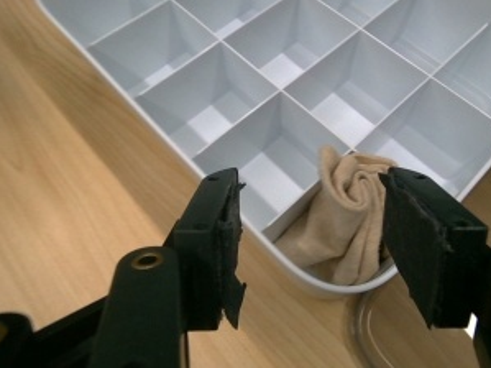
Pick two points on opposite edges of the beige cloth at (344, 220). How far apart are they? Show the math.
True span ≈ 6.7 cm
Endpoints: (325, 260), (375, 157)
Span in pixels = sqrt((375 - 325)^2 + (260 - 157)^2) = 114 px
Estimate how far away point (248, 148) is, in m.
0.256
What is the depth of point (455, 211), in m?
0.074
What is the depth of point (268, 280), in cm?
23.7
